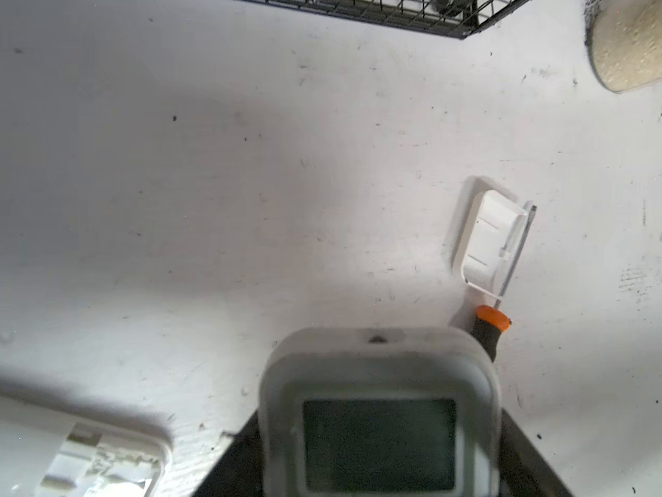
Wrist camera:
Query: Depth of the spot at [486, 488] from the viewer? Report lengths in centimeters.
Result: 7.6 centimeters, roughly.
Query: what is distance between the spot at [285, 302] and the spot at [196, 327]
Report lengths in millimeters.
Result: 37 millimeters or so.
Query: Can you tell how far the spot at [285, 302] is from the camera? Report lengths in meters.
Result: About 0.171 meters from the camera.
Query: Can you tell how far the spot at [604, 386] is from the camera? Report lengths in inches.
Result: I'd say 10.2 inches.
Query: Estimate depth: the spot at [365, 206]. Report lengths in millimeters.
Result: 182 millimeters.
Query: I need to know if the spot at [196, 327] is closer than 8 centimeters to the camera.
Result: No
